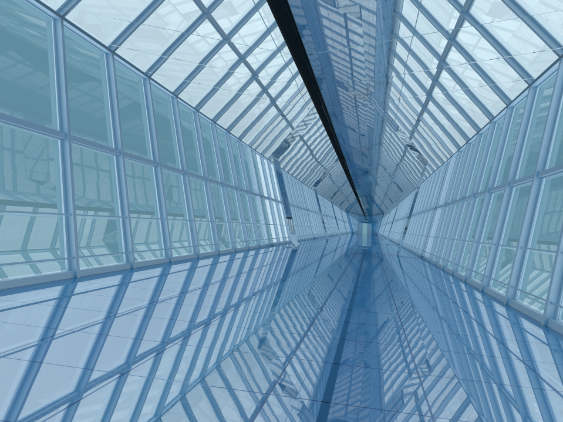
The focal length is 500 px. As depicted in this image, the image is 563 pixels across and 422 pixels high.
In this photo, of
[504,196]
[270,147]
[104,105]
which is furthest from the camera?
[104,105]

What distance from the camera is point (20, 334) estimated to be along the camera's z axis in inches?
184

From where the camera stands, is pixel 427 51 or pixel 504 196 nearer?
pixel 427 51

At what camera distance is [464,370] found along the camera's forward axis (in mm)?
4691

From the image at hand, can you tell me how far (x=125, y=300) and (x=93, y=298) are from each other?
0.39 m

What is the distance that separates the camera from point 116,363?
4.09 meters

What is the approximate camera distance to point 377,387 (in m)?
4.02

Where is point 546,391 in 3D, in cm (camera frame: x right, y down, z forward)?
(197, 128, 425)

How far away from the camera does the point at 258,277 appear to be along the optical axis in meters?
10.6

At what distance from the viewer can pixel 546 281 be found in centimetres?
2281

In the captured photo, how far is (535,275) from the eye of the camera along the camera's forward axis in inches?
880

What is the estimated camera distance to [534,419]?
3.61m

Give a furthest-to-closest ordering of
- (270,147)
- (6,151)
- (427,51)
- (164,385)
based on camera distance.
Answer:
(6,151), (270,147), (427,51), (164,385)

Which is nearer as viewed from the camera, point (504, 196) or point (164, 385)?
point (164, 385)

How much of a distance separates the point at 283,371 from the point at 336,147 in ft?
45.2

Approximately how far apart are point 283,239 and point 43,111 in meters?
27.3

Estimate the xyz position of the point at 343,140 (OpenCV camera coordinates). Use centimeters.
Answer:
(192, -211, 1535)

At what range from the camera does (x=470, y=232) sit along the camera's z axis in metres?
24.7

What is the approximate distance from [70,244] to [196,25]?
4.12 m

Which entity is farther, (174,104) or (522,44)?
(174,104)

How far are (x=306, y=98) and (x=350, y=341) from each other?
6029 mm

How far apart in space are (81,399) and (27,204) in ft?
133

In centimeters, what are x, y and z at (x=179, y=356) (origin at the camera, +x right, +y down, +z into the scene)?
(-80, 108, 440)
